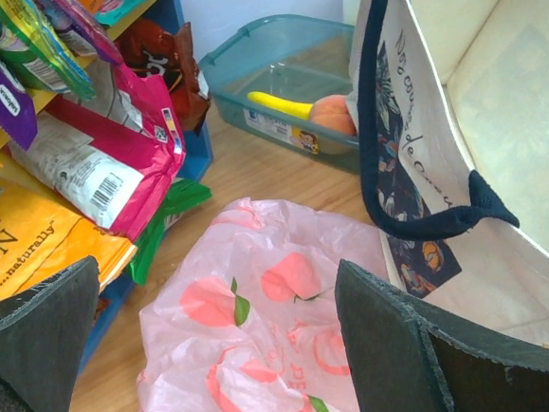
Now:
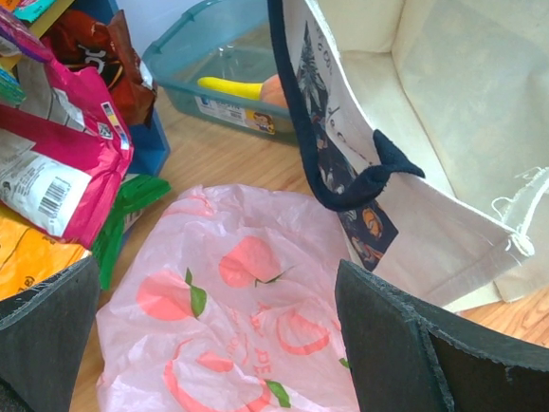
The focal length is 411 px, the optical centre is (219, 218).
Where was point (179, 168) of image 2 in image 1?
[221, 176]
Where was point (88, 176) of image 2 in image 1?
[141, 174]
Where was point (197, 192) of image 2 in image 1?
[245, 204]
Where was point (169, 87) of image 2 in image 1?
[219, 98]
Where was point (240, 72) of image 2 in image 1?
[288, 90]
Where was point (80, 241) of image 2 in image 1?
[126, 235]
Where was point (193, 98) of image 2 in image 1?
[242, 110]
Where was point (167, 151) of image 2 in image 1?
[210, 159]
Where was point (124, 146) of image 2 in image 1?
[177, 150]
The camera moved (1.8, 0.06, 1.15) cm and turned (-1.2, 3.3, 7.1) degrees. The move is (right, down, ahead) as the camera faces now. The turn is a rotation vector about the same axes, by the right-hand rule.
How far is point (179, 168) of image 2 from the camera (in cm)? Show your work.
In image 1: (221, 176)
Lens distortion: small
Corrected for the turn = (221, 176) rotated by (1.2, -3.3, -7.1) degrees = (192, 169)
Parallax in x = 192 − 179 = 13 px
Pixels from centre = 192 − 219 = -27 px
Depth = (focal length × move right − pixels from centre × move ahead) ÷ parallax = (411 × 1.8 − (-27) × 1.15) ÷ 13 = (739.8 − (-31.05)) ÷ 13 = 770.85 ÷ 13 = 59.3 cm
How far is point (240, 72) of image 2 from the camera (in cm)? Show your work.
In image 1: (288, 90)
Lens distortion: small
Corrected for the turn = (288, 90) rotated by (1.2, -3.3, -7.1) degrees = (247, 75)
Parallax in x = 247 − 240 = 7 px, too small to triangulate
Depth ≈ 70.4 cm
